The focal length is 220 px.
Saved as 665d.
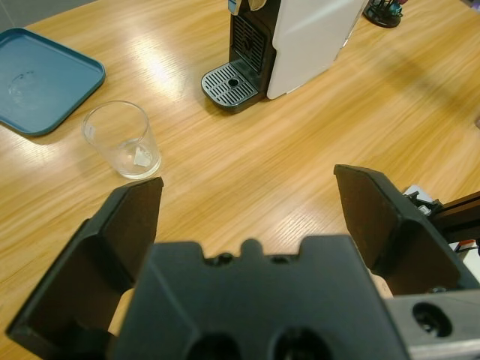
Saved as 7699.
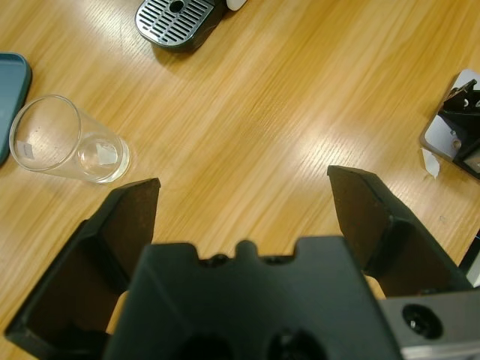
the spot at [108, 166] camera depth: 9.6 in.
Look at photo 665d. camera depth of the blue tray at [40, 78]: 14.4 in.
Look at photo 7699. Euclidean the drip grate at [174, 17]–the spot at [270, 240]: 11.3 in.
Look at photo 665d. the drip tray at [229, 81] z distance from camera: 15.1 in.
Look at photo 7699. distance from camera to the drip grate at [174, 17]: 10.4 in.
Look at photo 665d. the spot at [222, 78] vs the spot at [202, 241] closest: The spot at [202, 241].
